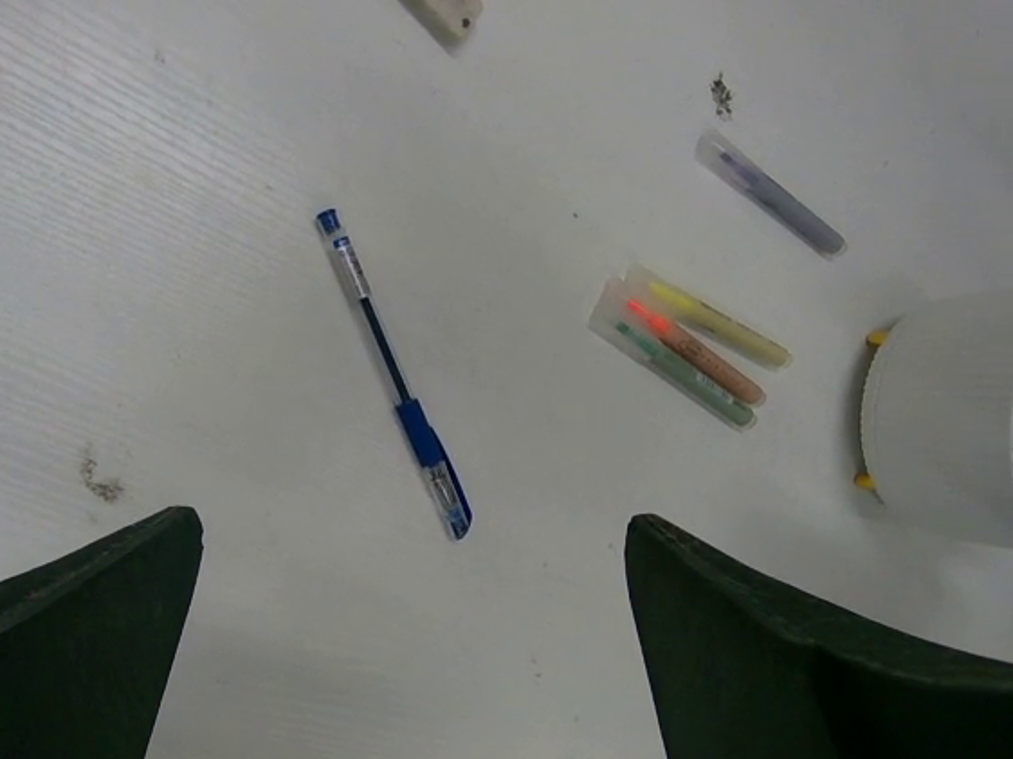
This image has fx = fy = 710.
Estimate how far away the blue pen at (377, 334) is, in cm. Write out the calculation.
Actual size ≈ 14.8 cm
Opposite edges: (324, 211), (466, 535)
Size in the image = √((466 − 324)² + (535 − 211)²) = 354 px
Distance = focal length × actual size / size in the image = 710 × 14.8 / 354 = 29.7 cm
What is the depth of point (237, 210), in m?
0.270
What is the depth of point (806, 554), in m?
0.418
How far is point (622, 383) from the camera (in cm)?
35.3
